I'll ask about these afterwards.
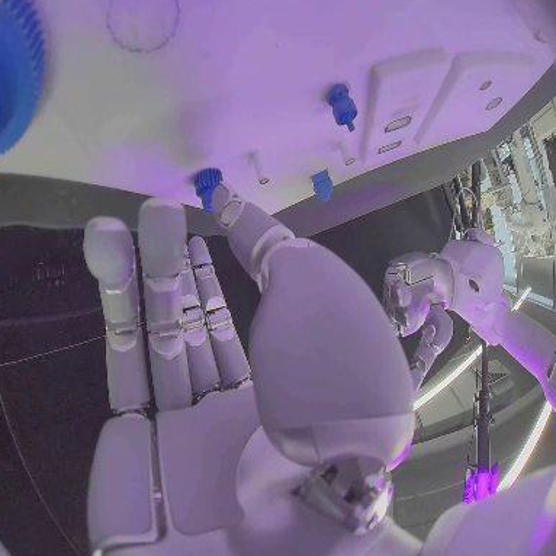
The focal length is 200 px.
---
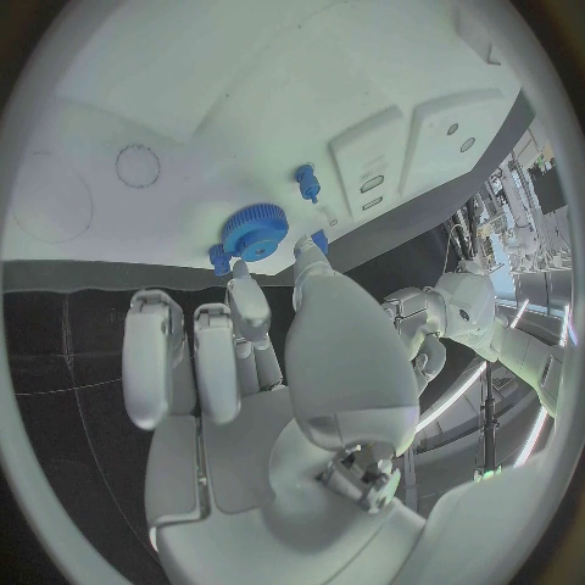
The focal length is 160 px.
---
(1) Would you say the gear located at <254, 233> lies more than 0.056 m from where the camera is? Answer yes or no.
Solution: Yes
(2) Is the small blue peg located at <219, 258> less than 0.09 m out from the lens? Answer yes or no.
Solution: No
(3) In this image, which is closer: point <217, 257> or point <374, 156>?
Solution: Point <374, 156>
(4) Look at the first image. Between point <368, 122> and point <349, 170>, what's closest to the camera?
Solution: Point <368, 122>
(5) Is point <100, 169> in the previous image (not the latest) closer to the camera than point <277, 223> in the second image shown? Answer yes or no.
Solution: Yes
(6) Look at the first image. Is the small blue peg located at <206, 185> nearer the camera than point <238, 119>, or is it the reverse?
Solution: Point <238, 119>
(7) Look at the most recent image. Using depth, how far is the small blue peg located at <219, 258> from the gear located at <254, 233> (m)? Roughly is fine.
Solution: 0.04 m
